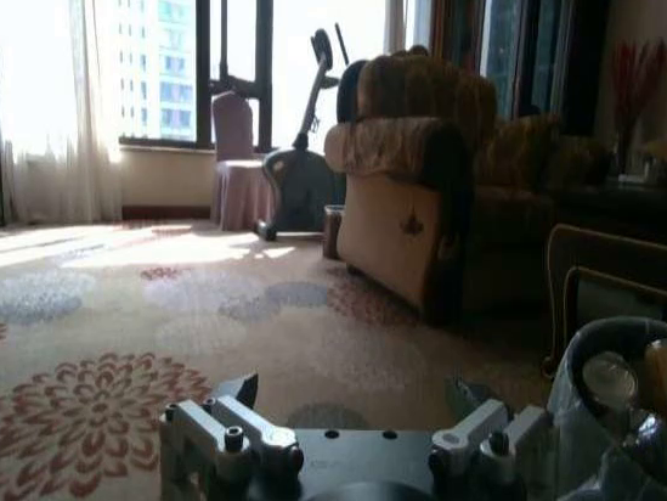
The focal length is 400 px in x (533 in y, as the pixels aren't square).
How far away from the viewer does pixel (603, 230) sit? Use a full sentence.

The depth of pixel (603, 230) is 121.8 cm.

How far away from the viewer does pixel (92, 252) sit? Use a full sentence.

The depth of pixel (92, 252) is 241.9 cm.

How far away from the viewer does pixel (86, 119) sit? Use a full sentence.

The depth of pixel (86, 119) is 315.5 cm.

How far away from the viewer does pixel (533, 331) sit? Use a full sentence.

The depth of pixel (533, 331) is 177.2 cm.

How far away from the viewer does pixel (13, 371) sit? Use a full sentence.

The depth of pixel (13, 371) is 116.5 cm.

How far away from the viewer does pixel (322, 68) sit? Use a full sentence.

The depth of pixel (322, 68) is 333.8 cm.

